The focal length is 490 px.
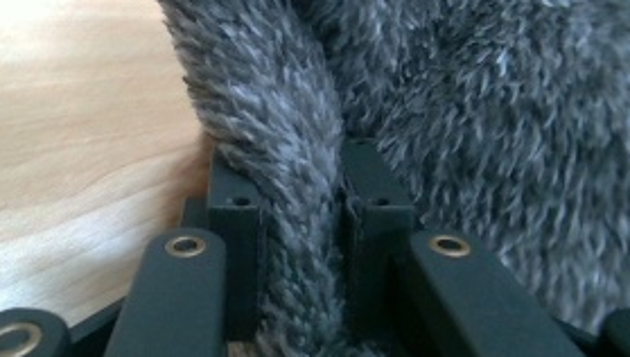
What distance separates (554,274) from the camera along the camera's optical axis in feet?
0.386

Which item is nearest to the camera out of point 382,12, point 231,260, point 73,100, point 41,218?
point 231,260

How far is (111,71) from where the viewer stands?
0.608ft

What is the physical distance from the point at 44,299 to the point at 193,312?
0.305 ft

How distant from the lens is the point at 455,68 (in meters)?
0.128

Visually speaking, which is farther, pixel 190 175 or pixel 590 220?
pixel 190 175

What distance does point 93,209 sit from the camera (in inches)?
5.95

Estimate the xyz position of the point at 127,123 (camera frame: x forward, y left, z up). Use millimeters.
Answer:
(176, 70, 21)

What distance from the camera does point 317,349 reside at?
0.088 metres

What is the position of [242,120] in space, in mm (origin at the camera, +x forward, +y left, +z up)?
(93, 14, 11)

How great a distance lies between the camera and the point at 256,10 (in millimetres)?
97

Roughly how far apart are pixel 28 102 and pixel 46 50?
0.027m

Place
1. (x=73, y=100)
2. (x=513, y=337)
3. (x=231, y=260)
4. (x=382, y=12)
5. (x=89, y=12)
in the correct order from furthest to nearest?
(x=89, y=12) → (x=73, y=100) → (x=382, y=12) → (x=231, y=260) → (x=513, y=337)

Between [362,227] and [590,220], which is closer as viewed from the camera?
[362,227]

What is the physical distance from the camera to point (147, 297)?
0.063 m

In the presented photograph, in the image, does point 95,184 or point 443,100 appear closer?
point 443,100

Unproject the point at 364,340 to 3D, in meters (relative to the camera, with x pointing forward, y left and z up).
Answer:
(0.090, -0.009, -0.029)

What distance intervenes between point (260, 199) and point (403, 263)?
0.087ft

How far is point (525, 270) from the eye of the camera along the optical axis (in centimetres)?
12.1

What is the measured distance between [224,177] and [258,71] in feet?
0.072

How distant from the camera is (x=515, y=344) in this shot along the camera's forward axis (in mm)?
60

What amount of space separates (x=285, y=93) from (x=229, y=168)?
1.8cm

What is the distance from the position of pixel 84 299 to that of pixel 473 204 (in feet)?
0.359
